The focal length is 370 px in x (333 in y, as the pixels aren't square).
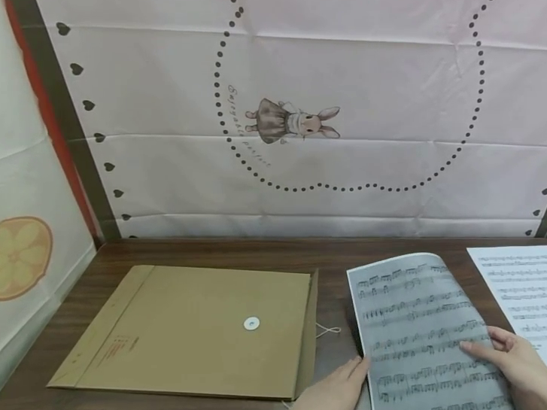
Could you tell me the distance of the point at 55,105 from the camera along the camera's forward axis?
2.219 feet

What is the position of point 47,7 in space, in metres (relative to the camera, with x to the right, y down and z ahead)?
(-0.320, -0.321, 0.598)

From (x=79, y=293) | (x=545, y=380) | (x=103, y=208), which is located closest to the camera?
(x=545, y=380)

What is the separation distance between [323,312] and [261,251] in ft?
0.663

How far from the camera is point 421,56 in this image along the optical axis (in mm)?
582

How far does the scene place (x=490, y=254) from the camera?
0.722 metres

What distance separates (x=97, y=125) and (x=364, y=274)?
0.544 m

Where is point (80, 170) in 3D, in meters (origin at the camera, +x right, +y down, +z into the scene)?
(-0.346, -0.072, 0.762)

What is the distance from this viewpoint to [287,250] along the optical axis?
78.8 cm

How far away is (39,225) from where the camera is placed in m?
0.672

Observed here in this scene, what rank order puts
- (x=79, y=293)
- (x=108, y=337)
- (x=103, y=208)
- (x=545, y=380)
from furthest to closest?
(x=103, y=208) → (x=79, y=293) → (x=108, y=337) → (x=545, y=380)

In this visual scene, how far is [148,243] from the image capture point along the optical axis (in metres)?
0.853

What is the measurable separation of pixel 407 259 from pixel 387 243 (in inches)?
9.01

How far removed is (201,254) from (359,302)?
1.155 ft

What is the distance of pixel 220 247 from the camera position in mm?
810

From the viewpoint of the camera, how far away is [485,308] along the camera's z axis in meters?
0.622

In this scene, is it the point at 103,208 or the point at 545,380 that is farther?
the point at 103,208

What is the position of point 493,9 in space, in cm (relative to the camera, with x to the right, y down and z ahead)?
(35.9, -36.0, 53.0)

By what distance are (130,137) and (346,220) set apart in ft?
1.501

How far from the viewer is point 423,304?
0.531 meters

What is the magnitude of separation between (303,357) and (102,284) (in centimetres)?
40.3

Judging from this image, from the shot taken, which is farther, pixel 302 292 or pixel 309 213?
pixel 309 213

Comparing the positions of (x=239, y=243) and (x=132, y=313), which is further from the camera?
(x=239, y=243)
